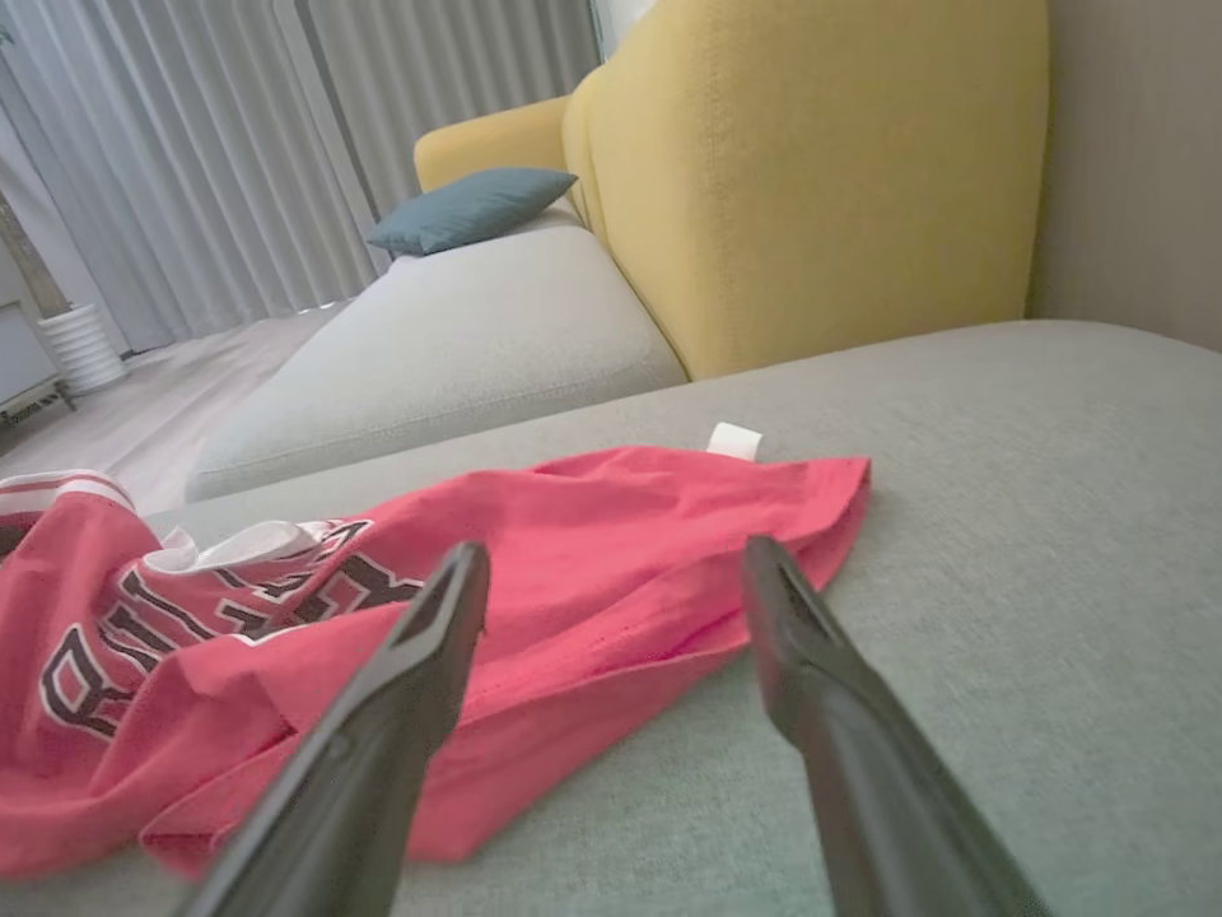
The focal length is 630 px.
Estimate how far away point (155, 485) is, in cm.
163.9
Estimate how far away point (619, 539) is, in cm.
28.2
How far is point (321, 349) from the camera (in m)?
0.88
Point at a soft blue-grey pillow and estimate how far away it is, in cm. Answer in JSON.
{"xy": [495, 199], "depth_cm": 162.4}
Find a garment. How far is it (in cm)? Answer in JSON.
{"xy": [82, 724], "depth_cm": 21.9}
